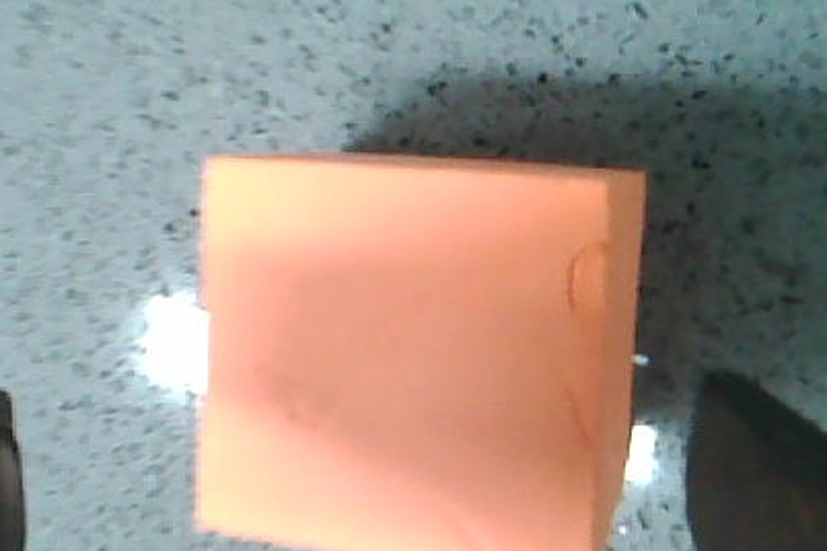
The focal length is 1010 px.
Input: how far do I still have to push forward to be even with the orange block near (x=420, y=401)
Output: around 28 mm
